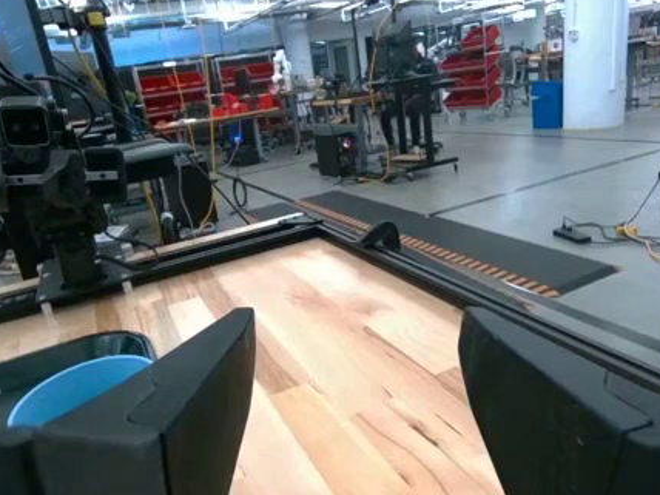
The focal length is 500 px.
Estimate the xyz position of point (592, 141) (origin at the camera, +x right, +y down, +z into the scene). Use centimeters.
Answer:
(289.2, -117.5, 560.6)

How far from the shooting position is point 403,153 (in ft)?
19.109

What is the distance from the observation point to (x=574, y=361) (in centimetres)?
8.0

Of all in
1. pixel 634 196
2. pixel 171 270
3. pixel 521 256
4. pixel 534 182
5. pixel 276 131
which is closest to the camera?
pixel 171 270

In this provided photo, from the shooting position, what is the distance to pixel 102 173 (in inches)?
21.81

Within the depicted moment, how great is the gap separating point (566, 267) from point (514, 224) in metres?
0.820

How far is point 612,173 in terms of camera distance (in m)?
4.779

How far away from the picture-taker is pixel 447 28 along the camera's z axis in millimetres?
5880

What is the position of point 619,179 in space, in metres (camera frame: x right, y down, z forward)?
(2.595, -0.612, 4.578)

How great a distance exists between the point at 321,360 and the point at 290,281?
22.8 cm

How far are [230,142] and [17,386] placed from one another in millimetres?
5536

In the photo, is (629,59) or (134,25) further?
(629,59)

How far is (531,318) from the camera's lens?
478mm

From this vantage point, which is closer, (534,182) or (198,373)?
(198,373)

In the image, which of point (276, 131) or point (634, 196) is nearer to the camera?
point (634, 196)

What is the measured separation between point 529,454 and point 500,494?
266 mm

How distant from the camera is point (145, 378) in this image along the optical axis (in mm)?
72

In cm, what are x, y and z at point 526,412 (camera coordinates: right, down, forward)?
(3.1, 2.6, 8.0)

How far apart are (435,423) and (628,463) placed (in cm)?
33.7

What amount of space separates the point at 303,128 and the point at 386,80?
115.7cm

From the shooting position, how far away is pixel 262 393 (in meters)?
0.438

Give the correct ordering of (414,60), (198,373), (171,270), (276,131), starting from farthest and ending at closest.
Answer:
(276,131) > (414,60) > (171,270) > (198,373)

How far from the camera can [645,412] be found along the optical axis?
64 mm
